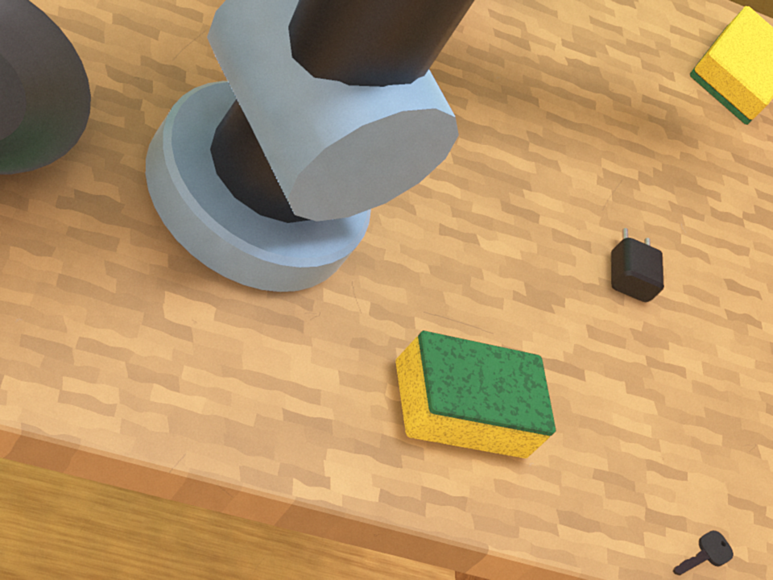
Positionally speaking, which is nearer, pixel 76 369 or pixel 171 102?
pixel 76 369

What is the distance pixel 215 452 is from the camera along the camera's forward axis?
41.19 inches

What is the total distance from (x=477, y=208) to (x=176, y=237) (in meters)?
0.248

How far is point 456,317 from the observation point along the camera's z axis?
1.203 metres

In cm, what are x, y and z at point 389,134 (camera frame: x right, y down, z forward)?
(0.2, -8.8, 104.2)

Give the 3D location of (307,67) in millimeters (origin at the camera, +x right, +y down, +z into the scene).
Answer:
(-44, -125, 1036)

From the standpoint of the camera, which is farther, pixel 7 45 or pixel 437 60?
pixel 437 60

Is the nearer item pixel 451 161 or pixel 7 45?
pixel 7 45

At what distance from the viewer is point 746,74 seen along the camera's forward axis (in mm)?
1480

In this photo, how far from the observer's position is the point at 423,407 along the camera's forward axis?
1.109 metres

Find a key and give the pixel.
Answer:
(708, 553)

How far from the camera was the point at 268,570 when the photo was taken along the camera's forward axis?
217.8 centimetres

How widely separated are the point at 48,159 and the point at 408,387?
0.837 ft

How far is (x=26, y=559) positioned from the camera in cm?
202.8

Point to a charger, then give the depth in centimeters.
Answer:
(637, 268), 128.4 centimeters

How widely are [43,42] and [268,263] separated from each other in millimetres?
198

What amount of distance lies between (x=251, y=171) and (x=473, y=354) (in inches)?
7.02

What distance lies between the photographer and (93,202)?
1.107 m

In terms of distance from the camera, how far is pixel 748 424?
1286 mm
